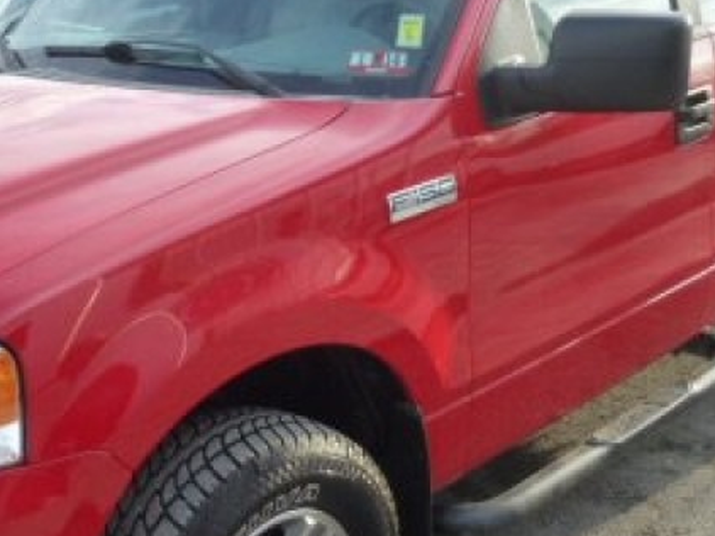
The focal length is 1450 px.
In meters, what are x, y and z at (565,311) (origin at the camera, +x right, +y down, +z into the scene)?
(0.48, 0.10, 3.42)

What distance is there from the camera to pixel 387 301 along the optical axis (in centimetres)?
284

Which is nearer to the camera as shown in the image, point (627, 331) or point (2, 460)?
point (2, 460)

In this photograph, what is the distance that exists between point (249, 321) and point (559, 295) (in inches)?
42.0

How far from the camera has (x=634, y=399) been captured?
4790 mm

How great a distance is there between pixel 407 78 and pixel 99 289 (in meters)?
1.00

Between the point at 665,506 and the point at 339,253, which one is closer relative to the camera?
the point at 339,253

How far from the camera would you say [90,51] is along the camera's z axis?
3422 millimetres

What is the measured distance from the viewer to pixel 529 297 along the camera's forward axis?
3.28 metres

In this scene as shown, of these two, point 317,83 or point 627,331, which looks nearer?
point 317,83

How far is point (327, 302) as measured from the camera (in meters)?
2.69

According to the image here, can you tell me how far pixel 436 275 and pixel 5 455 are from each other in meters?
1.08

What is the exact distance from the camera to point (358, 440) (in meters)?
3.10

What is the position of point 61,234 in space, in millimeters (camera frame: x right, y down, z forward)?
(-495, -56, 2395)

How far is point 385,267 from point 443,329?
0.84ft

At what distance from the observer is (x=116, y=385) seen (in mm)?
2337

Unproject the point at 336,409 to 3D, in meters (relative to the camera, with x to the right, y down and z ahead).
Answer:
(-0.05, 0.30, 3.07)

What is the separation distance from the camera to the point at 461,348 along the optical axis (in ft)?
10.2

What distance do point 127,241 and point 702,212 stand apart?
6.50 feet

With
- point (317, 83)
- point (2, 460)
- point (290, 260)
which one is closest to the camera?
point (2, 460)

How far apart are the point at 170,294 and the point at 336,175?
0.47m

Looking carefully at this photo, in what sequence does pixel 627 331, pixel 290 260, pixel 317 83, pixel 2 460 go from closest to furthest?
1. pixel 2 460
2. pixel 290 260
3. pixel 317 83
4. pixel 627 331

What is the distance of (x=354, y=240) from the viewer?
277 cm
